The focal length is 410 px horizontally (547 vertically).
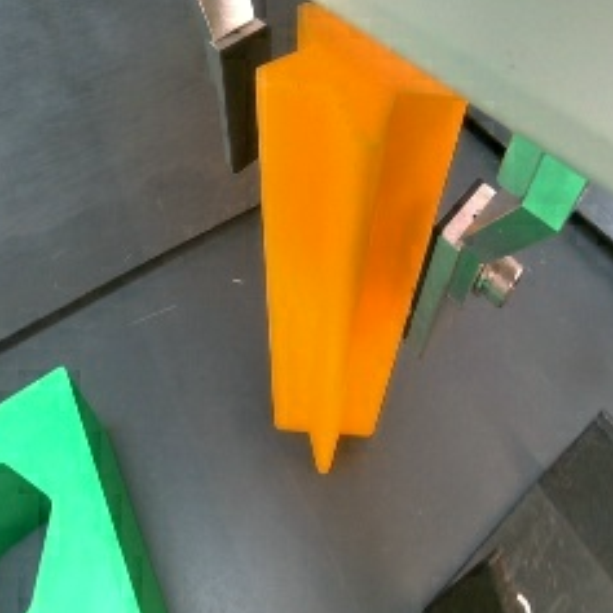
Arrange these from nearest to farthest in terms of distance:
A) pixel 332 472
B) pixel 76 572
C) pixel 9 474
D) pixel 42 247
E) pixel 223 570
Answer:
pixel 76 572 → pixel 9 474 → pixel 223 570 → pixel 332 472 → pixel 42 247

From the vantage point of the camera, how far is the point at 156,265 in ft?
0.875

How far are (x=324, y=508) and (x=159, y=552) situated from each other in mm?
79

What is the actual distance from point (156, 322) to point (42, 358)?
65 mm

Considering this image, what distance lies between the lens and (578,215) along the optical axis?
0.959 feet

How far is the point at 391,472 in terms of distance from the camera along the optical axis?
0.207m

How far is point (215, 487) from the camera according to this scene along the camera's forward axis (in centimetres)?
20.1

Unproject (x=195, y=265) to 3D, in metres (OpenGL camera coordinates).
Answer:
(-0.074, 0.021, -0.268)

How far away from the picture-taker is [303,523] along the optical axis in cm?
19.4

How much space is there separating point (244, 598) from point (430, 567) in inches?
3.39

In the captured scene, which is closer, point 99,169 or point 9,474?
point 9,474

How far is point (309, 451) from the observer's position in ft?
0.693

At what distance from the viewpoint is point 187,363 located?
23.3 cm

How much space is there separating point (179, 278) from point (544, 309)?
0.236 meters

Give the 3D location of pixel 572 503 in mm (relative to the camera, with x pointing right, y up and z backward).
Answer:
(126, -70, -191)

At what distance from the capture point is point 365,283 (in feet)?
0.442

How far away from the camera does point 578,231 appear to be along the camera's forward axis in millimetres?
294

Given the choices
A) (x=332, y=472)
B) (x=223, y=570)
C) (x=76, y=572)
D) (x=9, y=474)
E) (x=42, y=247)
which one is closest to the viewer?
(x=76, y=572)

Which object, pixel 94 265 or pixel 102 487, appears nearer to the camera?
pixel 102 487

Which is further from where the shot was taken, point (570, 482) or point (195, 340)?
point (195, 340)

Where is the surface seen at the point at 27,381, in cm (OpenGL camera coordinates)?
(-15.8, -3.2, -22.4)

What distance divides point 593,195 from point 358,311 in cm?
24.4

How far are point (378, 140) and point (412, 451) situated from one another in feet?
0.503
